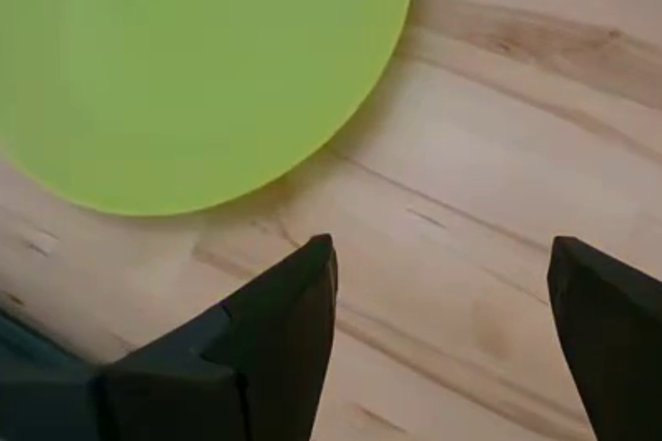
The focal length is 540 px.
(1) how do i move the hand so it points straight at the plate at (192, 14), left/right and up/down
Solution: That's 12.8 centimeters left and 3.1 centimeters up.
(2) How far in the gripper's pointing direction does the plate lie beyond the fingertips?
Solution: Roughly 22.7 centimeters.
